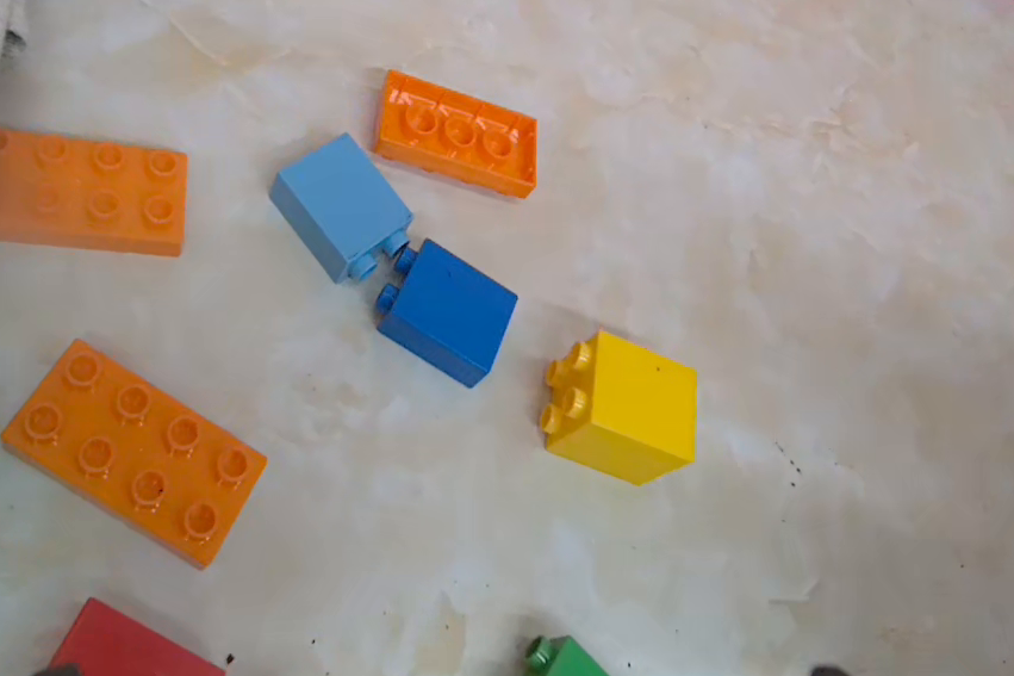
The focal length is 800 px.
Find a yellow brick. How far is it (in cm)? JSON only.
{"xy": [619, 419], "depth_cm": 25.7}
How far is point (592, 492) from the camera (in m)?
0.278
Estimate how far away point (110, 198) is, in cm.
24.8
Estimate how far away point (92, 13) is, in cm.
28.8
